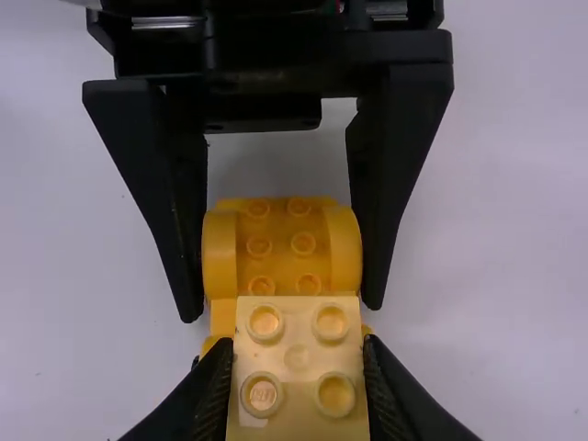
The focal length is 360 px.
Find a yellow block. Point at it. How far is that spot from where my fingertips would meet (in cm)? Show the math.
Where the fingertips would meet: pixel (297, 356), depth ≈ 9.5 cm
Yellow block: pixel (297, 386), depth ≈ 8.4 cm
Forward = object depth - fingertip depth = 8.4 - 9.5 = -1.1 cm
Right of the fingertips ≈ 0.0 cm
Down from the fingertips ≈ 0.3 cm
Total distance = √(forward² + right² + down²) = √((-1.1)² + 0.0² + 0.3²) = 1.1 cm
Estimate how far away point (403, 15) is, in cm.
10.5
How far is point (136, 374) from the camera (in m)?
0.133
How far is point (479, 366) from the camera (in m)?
0.136
